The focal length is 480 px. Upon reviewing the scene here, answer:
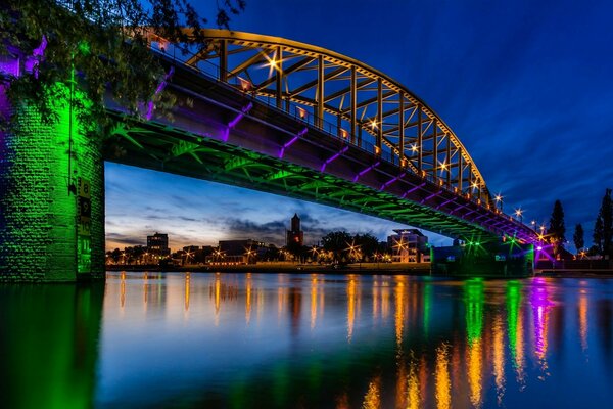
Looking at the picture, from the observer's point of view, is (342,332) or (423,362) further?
(342,332)

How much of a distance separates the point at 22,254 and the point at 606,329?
78.5 feet

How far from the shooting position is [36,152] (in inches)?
952

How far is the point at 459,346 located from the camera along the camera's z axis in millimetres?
9023

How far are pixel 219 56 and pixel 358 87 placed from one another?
1140 inches

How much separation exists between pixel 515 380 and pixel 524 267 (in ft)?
262

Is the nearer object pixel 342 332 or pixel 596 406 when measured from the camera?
pixel 596 406

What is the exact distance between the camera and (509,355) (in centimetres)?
820

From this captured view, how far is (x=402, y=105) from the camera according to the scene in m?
70.2

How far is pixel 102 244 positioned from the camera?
91.3ft

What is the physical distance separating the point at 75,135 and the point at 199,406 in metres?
23.8

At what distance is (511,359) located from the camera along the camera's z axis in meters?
7.84

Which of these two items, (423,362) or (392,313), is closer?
(423,362)

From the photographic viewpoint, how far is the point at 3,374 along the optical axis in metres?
6.32

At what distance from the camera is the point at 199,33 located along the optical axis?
9.68 metres

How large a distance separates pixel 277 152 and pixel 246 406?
31.7 meters

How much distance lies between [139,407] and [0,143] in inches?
947

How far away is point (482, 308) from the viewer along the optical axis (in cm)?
1762

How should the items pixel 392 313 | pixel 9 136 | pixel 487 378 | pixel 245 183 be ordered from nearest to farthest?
1. pixel 487 378
2. pixel 392 313
3. pixel 9 136
4. pixel 245 183

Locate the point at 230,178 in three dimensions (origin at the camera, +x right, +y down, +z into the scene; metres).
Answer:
(-6.94, -2.38, 44.00)

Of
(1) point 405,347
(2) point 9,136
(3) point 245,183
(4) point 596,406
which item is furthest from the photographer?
(3) point 245,183

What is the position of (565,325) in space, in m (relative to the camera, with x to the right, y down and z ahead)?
(6.79, 3.18, 12.66)

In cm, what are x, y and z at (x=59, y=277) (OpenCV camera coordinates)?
(-1207, 357, 2361)
